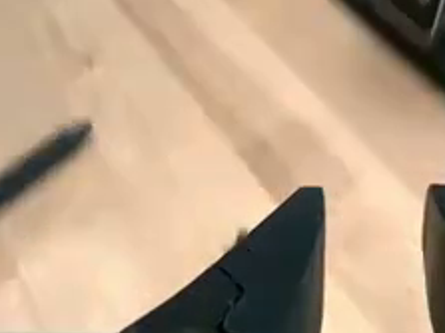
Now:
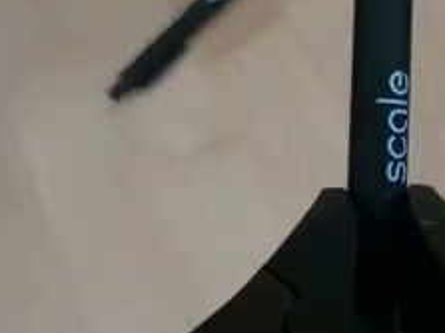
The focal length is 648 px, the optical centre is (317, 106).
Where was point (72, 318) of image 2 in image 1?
out of view
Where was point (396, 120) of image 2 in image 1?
moved
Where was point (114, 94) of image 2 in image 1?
out of view
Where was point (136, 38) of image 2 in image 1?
out of view
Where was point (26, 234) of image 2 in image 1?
out of view
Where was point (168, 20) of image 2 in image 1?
out of view
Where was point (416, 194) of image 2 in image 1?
on the gripper
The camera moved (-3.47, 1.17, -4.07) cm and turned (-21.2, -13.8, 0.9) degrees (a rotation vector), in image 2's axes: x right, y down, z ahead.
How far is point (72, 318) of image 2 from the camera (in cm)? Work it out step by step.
Same point in image 1: out of view, so can't triangulate
Depth by eye ≈ 27.2 cm
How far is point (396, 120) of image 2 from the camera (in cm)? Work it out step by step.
Same point in image 1: it moved, so can't triangulate
Depth by eye ≈ 10.0 cm
